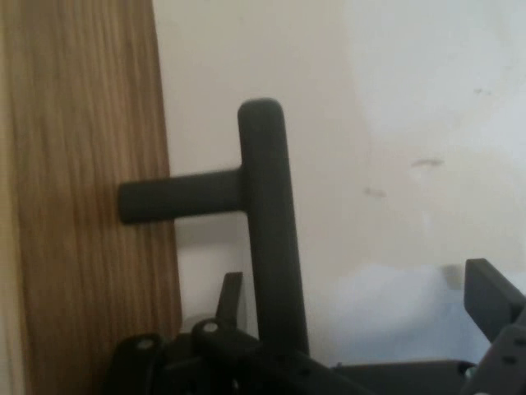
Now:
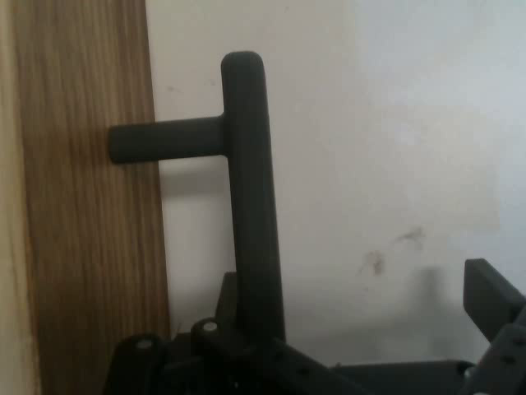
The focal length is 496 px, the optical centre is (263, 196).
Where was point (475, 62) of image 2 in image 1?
out of view
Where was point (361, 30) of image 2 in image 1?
out of view
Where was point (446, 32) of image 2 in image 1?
out of view
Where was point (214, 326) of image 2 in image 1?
on the gripper
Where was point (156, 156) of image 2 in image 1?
moved
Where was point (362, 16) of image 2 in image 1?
out of view
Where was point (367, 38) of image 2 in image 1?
out of view
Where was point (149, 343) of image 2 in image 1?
on the gripper
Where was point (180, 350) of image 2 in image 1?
on the gripper
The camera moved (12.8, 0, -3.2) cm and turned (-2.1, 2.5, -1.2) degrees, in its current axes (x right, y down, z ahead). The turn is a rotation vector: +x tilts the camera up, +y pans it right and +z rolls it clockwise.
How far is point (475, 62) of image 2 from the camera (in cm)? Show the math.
In image 1: out of view, so can't triangulate
Depth ≈ 22.5 cm
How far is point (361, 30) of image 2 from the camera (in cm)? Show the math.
In image 1: out of view, so can't triangulate
Depth ≈ 23.2 cm
